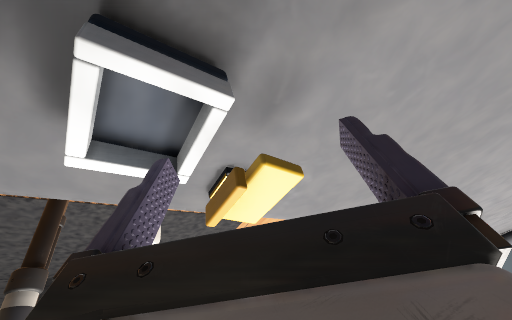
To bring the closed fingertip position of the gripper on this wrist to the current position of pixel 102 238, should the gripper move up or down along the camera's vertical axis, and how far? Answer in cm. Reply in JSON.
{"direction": "down", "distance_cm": 3.8}

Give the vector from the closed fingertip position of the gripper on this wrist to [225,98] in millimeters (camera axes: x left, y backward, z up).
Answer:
(19, -4, 36)

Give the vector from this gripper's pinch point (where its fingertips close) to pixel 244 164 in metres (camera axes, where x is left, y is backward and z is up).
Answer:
(0.013, -0.135, -0.011)

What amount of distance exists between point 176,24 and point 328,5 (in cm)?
11.2

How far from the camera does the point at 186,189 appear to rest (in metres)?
0.298

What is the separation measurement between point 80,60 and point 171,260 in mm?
119

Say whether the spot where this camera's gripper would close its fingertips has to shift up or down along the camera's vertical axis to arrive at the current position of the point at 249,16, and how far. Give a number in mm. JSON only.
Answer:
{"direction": "up", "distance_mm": 98}

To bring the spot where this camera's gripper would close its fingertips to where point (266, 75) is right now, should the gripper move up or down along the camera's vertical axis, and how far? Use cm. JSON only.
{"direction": "up", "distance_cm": 6.9}

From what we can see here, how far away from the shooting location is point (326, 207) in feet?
1.433

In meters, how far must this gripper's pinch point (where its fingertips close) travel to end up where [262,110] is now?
0.091

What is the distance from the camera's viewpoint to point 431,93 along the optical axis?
0.889ft

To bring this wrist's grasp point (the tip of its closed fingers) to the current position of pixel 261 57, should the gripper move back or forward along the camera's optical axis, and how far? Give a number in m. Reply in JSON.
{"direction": "forward", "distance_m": 0.039}

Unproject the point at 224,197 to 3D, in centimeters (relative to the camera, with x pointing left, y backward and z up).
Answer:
(2.1, -15.1, -2.4)

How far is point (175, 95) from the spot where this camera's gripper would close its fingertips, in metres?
0.076

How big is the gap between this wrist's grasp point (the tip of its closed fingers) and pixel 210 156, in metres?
0.122

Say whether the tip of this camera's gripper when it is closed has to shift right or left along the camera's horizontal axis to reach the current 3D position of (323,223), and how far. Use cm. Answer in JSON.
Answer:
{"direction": "right", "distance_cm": 1.9}

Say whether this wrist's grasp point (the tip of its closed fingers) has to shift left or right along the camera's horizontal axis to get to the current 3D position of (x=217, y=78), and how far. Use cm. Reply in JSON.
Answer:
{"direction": "left", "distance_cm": 2.6}

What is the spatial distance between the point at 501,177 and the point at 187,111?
0.718 m

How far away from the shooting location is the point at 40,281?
0.461 m

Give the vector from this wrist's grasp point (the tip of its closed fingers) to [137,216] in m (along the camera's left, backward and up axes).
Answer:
(0.055, 0.042, -0.032)
